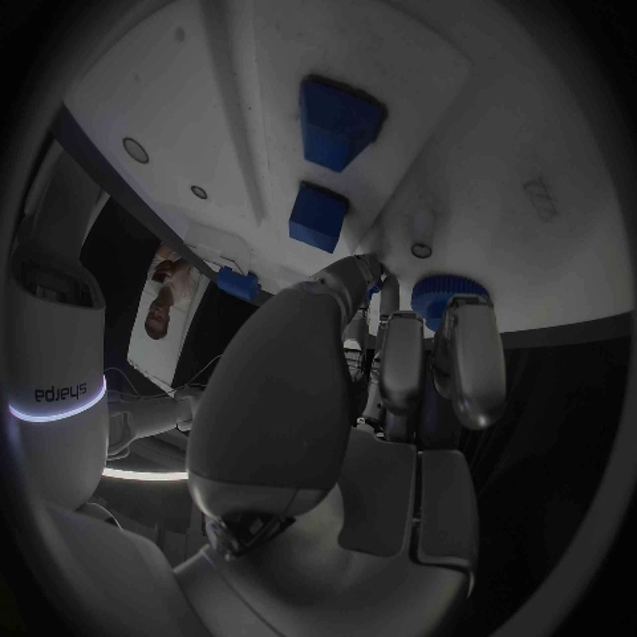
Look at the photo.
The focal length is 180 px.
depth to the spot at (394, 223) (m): 0.085
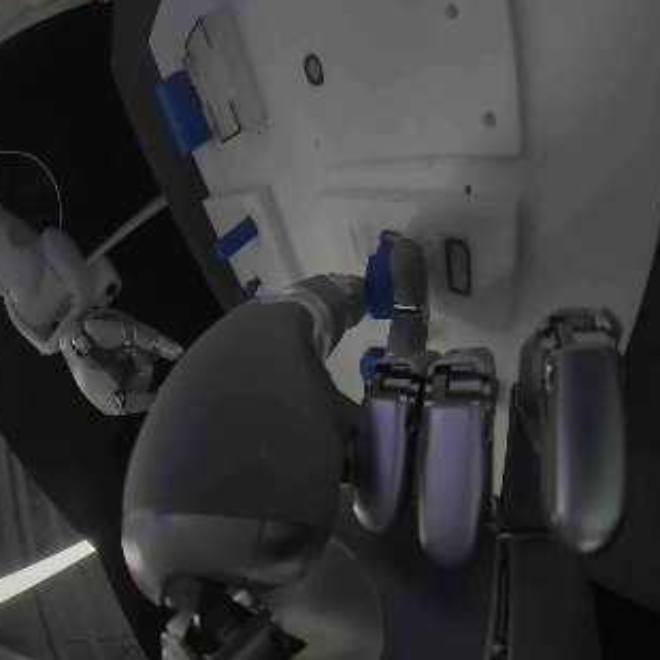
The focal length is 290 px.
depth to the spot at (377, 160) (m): 0.130
